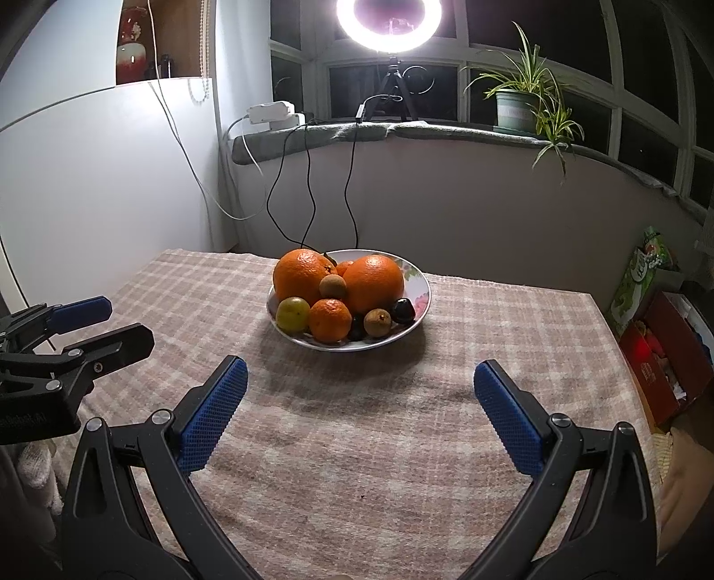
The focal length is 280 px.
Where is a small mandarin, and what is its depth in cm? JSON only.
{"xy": [330, 319], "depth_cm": 23.4}
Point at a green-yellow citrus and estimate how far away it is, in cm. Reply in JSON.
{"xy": [292, 314], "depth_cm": 24.3}
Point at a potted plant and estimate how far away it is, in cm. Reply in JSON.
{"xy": [517, 106], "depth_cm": 45.6}
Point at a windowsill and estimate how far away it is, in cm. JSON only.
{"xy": [308, 130], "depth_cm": 56.7}
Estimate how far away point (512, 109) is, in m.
0.471
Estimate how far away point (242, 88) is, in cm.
63.6
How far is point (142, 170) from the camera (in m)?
0.414
